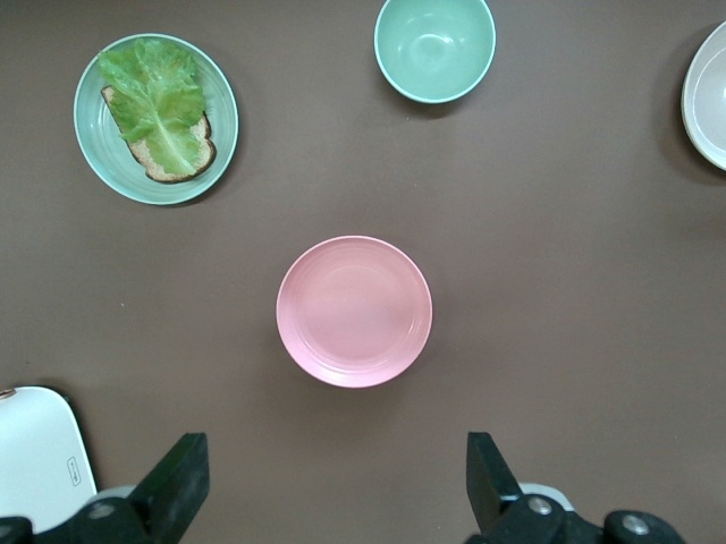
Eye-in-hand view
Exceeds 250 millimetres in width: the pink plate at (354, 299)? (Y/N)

N

